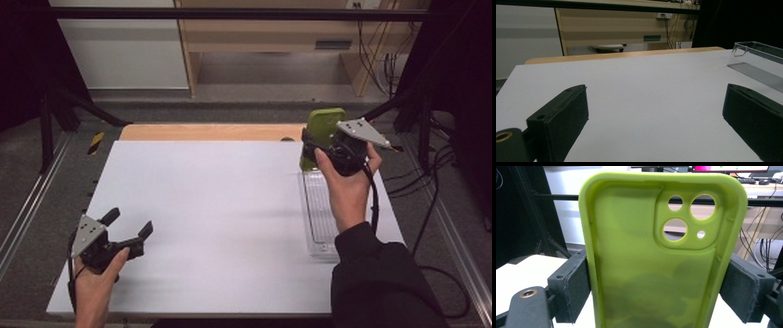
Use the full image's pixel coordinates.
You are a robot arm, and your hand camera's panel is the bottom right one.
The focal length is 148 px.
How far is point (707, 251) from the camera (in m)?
0.077
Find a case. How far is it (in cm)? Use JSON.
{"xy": [655, 267], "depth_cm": 8.1}
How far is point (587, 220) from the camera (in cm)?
6.8
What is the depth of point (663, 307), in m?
0.092
